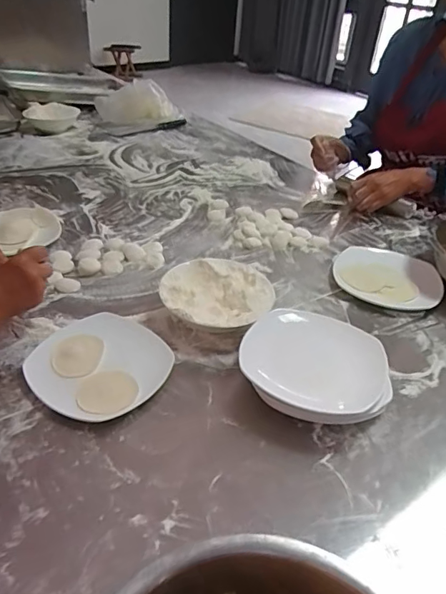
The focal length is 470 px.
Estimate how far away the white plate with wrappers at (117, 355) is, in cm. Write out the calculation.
Opposite edges: (48, 407), (150, 329)
True span ≈ 17.1 cm
Span in the image = √((150 − 48)² + (407 − 329)²) = 128 px
Distance = focal length × true span / span in the image = 470 × 17.1 / 128 = 62.8 cm
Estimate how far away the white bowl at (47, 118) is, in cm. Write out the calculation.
Opposite edges: (22, 113), (80, 113)
True span ≈ 16.7 cm
Span in the image = 80 − 22 = 58 px
Distance = focal length × true span / span in the image = 470 × 16.7 / 58 = 135.3 cm
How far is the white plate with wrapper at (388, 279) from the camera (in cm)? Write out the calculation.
Opposite edges: (331, 265), (444, 293)
True span ≈ 20.3 cm
Span in the image = √((444 − 331)² + (293 − 265)²) = 116 px
Distance = focal length × true span / span in the image = 470 × 20.3 / 116 = 82.2 cm
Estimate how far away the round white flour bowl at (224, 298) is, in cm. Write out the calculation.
Opposite edges: (159, 294), (275, 294)
True span ≈ 17.9 cm
Span in the image = 275 − 159 = 116 px
Distance = focal length × true span / span in the image = 470 × 17.9 / 116 = 72.5 cm
